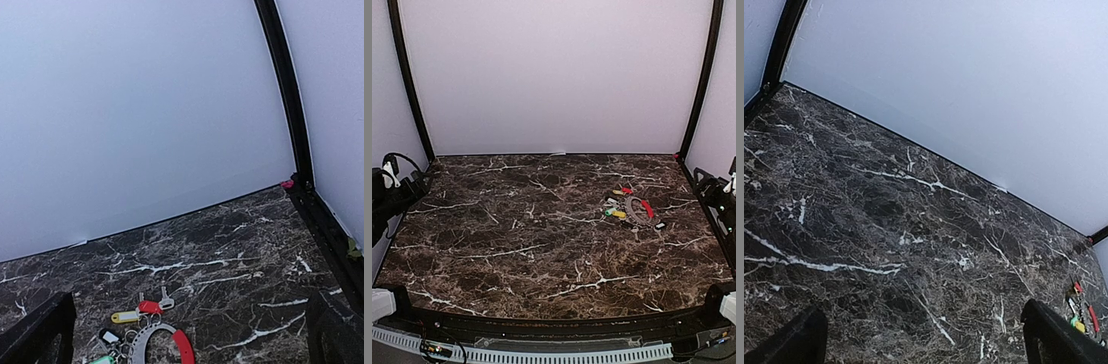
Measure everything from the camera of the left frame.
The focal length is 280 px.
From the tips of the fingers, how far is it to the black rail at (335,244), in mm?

395mm.

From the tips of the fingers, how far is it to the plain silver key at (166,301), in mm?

343mm.

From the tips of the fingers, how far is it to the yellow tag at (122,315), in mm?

361mm.

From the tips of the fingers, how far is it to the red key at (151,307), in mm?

350mm.

